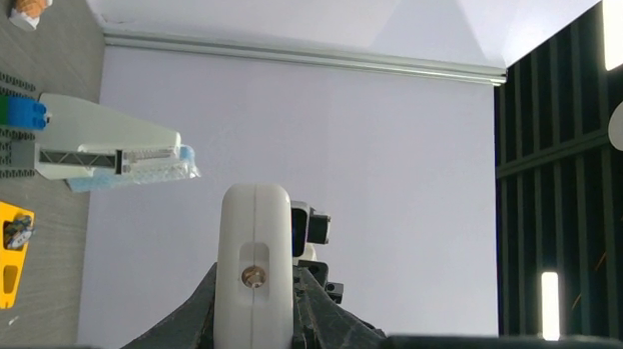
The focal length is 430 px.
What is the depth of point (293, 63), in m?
1.009
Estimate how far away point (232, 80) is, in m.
0.988
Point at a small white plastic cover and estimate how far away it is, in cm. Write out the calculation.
Position in the image: (253, 310)
Opposite edges: (216, 304), (293, 305)
Span in pixels = √((293 − 216)² + (305 − 304)²) = 77 px
Real span ≈ 1.6 cm
Depth = focal length × real span / span in pixels = 430 × 1.6 / 77 = 8.9 cm
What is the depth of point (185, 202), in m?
0.940
